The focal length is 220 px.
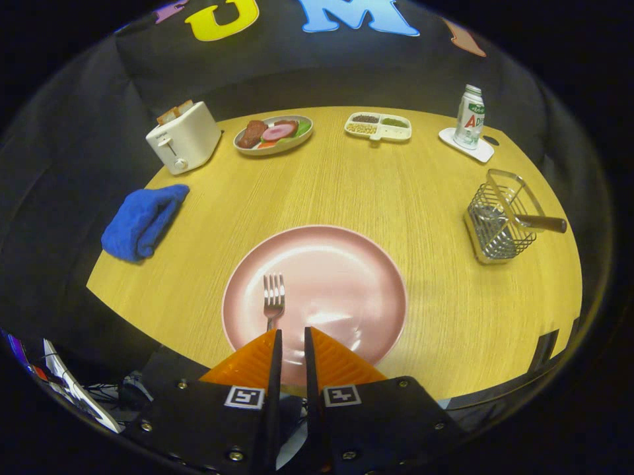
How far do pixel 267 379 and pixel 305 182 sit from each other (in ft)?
1.131

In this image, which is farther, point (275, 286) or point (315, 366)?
point (275, 286)

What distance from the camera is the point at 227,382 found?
0.069 meters

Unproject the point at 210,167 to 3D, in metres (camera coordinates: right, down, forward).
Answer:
(-0.258, -0.202, 0.464)

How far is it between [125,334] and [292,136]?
0.976 metres

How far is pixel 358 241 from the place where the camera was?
9.84 inches

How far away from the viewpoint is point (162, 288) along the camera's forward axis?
0.271 metres

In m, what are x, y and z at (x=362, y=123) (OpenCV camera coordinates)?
(0.119, -0.322, 0.459)

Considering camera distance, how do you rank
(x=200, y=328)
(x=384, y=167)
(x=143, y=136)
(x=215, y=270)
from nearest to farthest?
(x=200, y=328), (x=215, y=270), (x=384, y=167), (x=143, y=136)

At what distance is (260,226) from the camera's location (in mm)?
316

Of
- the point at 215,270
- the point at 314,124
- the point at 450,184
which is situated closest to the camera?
the point at 215,270

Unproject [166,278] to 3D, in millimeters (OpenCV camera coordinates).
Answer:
(-241, 74, 283)

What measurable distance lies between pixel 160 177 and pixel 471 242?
2.472ft

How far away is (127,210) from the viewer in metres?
0.311

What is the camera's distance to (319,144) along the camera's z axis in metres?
0.448

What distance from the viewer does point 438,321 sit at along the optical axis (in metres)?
0.195

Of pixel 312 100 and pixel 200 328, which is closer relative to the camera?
pixel 200 328

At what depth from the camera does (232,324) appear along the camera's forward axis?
0.209 meters

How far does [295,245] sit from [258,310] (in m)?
0.100

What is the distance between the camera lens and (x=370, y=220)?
0.296 meters

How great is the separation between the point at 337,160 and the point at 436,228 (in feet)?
0.779

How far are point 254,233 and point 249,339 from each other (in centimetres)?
17.2

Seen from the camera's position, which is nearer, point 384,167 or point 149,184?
point 384,167
